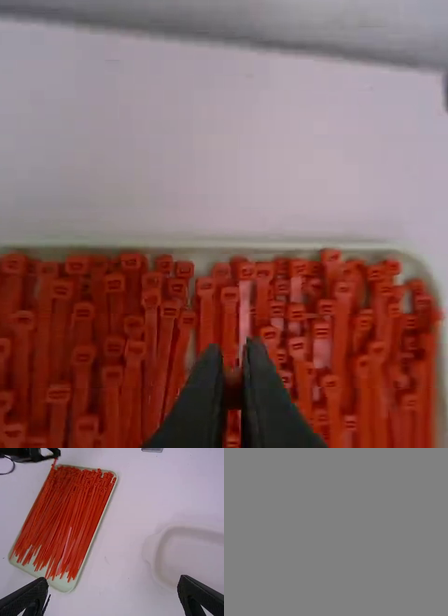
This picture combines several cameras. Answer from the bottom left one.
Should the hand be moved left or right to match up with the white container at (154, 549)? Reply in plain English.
From what I can see, right.
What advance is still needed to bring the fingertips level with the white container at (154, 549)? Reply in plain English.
I'd say 7.0 inches.
